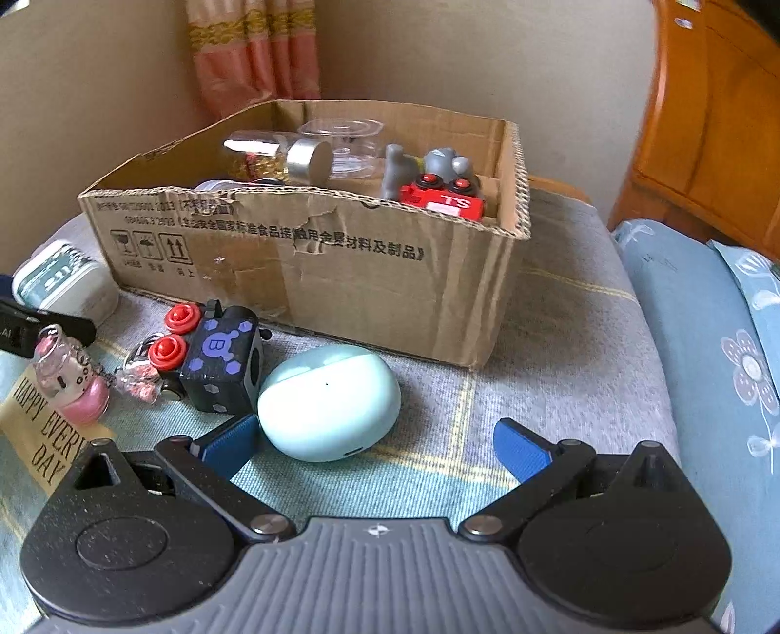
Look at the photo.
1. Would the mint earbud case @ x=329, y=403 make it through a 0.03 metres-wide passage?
Nope.
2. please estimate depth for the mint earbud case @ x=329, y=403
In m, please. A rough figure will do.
0.13
